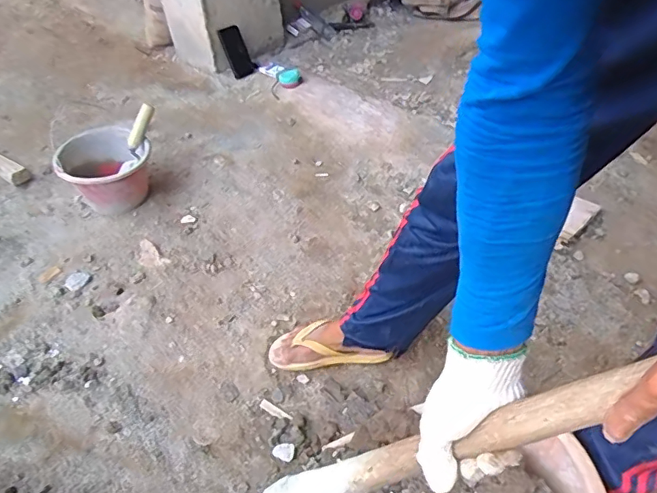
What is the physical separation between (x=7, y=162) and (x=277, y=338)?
1137mm

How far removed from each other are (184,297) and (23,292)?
16.84 inches

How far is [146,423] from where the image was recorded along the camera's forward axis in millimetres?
947

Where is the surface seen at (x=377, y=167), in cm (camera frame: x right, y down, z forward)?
(13.7, -22.4, 141.9)

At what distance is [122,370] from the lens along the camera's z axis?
1.032 m

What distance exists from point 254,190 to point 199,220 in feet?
0.586

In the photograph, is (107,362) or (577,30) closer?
(577,30)

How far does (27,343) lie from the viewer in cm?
111.6

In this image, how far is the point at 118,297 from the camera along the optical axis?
1.169 meters

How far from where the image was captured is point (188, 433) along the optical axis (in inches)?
36.27

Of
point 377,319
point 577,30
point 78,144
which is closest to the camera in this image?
point 577,30

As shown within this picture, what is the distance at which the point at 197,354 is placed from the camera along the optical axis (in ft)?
3.398

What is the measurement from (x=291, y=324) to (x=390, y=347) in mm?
245

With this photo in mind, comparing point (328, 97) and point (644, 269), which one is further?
point (328, 97)

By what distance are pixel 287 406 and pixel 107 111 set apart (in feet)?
4.384

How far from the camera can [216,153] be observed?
5.051ft

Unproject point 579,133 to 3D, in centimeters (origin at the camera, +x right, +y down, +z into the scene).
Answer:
(16.8, -7.6, 33.6)

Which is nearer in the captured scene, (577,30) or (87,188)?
(577,30)

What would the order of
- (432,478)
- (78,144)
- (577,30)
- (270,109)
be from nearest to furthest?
(577,30) < (432,478) < (78,144) < (270,109)

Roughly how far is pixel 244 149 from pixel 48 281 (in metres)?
0.648

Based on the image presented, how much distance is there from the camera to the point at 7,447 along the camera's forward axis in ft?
3.113

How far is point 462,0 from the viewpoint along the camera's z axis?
7.275ft

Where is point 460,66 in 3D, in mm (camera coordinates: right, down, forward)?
(490, -669, 1859)
